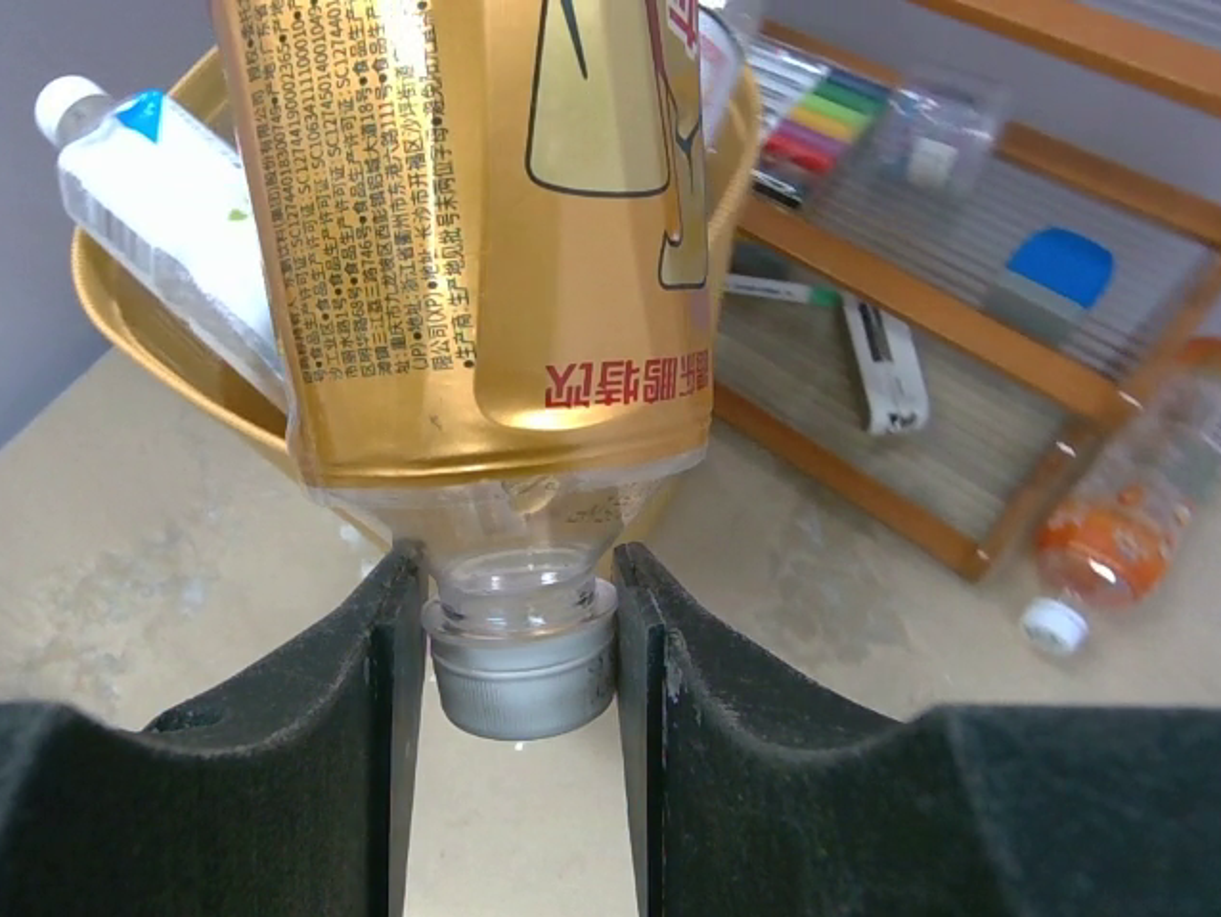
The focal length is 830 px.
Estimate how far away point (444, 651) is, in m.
0.12
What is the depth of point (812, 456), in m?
0.54
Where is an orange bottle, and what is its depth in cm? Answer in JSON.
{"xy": [1145, 502], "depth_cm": 45.6}
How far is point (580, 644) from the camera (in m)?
0.12
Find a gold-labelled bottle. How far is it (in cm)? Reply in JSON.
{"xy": [469, 230], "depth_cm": 10.1}
